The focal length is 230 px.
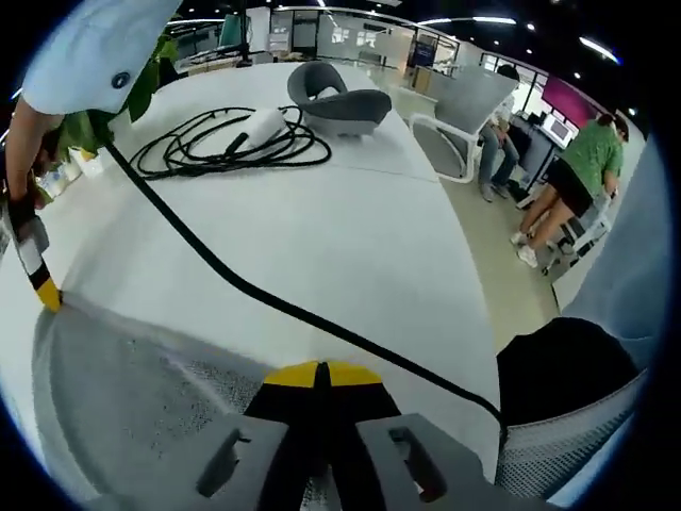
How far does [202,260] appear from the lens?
0.503 ft

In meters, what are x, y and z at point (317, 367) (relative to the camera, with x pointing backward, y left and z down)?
(-0.099, 0.007, 0.052)

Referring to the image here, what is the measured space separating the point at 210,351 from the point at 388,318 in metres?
0.118

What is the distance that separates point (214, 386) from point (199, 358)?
2.1 centimetres

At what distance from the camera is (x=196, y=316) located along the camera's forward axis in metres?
0.129

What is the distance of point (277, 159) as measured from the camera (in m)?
0.231

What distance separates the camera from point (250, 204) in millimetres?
191

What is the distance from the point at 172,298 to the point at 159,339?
0.032 meters

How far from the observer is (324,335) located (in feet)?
0.439

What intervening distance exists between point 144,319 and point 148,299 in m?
0.017

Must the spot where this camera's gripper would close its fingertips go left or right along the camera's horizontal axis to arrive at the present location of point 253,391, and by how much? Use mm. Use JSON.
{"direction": "left", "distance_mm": 42}

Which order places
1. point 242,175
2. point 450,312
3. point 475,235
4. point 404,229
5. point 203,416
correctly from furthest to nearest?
point 475,235 > point 242,175 > point 404,229 > point 450,312 > point 203,416

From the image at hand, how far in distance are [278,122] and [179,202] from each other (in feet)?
0.500

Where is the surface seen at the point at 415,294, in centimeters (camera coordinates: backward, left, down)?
(-15.7, -6.1, 2.6)

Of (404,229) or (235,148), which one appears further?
(235,148)

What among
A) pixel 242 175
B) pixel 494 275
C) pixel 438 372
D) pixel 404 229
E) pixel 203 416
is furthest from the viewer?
pixel 494 275

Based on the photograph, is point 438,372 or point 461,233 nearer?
point 438,372

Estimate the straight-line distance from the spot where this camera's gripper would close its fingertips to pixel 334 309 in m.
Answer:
0.027

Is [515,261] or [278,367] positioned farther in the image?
[515,261]

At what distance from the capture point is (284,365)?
0.394 ft

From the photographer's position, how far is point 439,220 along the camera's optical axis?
0.206 meters

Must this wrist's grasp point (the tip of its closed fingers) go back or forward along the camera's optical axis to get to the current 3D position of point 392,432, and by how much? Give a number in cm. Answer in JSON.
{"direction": "back", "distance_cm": 7.0}

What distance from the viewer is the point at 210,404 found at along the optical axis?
0.097m

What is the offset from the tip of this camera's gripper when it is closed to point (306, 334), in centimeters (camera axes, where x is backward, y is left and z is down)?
(-0.8, 1.3, -0.4)

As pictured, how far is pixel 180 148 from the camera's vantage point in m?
0.224

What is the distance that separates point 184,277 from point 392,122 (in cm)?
40.0

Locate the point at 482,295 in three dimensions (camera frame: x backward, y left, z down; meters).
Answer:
(-0.162, -0.130, 0.031)
